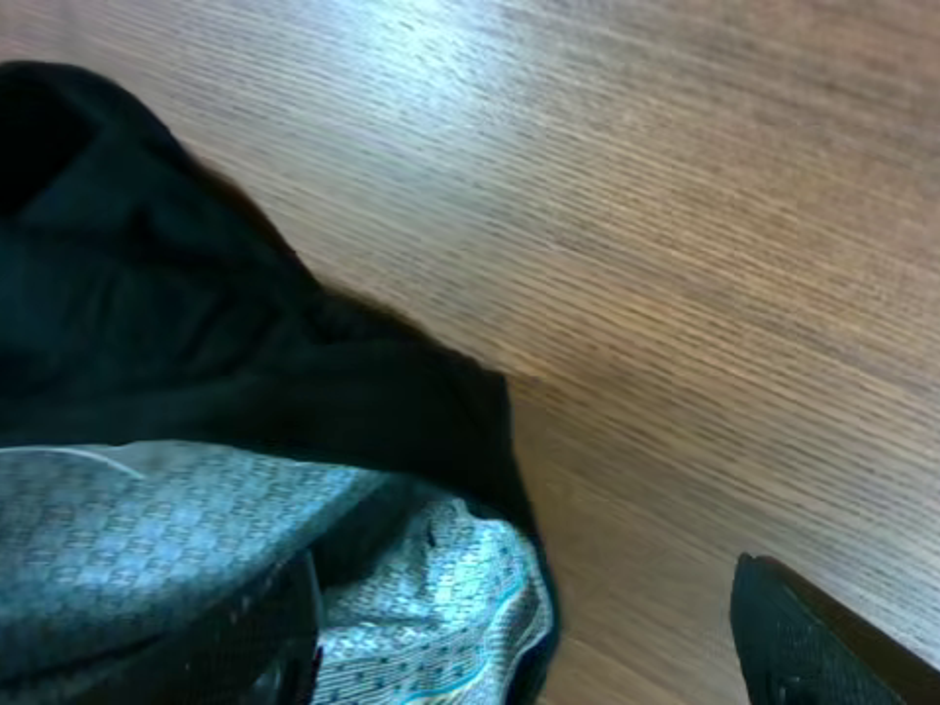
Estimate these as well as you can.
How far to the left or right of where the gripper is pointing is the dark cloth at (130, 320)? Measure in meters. left: 0.129 meters
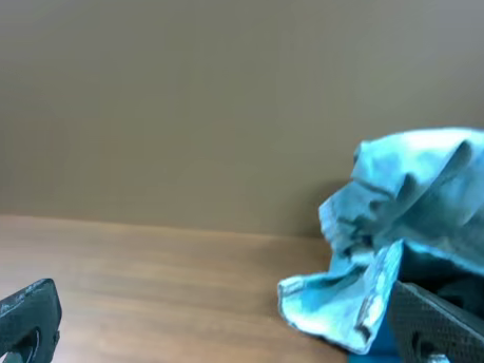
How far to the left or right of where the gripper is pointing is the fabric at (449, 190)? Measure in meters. right: 0.253 meters
